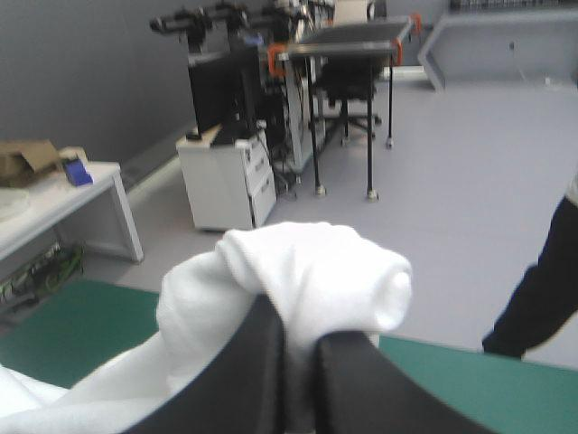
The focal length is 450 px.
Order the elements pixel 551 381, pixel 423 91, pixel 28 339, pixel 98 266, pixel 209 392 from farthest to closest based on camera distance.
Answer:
pixel 423 91 > pixel 98 266 > pixel 28 339 > pixel 551 381 > pixel 209 392

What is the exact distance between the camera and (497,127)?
3.53 meters

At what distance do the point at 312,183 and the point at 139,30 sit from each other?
1604 mm

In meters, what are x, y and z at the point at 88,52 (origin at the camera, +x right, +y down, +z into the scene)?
(-1.199, -0.858, 2.698)

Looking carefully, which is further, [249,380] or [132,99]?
[132,99]

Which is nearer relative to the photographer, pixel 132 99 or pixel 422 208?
pixel 422 208

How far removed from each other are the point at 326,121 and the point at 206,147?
1.47m

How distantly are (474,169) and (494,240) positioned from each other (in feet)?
2.71

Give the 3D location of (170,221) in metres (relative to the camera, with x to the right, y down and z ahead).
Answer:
(-0.707, 0.155, 2.680)

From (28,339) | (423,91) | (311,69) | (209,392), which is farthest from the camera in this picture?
(423,91)

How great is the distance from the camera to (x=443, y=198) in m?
2.63

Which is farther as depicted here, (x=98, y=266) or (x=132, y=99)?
(x=132, y=99)

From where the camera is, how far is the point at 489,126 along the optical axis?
356.6 centimetres

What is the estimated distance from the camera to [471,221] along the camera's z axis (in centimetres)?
239.3

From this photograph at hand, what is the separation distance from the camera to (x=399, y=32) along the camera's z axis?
275.1 cm

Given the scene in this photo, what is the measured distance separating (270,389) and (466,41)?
5.01 metres

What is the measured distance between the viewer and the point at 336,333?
0.09 meters

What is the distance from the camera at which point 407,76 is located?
490.4cm

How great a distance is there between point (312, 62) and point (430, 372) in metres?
2.53

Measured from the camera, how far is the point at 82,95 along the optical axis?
2695 millimetres

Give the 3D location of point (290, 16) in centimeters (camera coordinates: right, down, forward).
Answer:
(1.4, -109.8, 274.5)

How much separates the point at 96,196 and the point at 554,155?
2.86 meters

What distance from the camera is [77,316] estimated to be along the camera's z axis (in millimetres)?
920
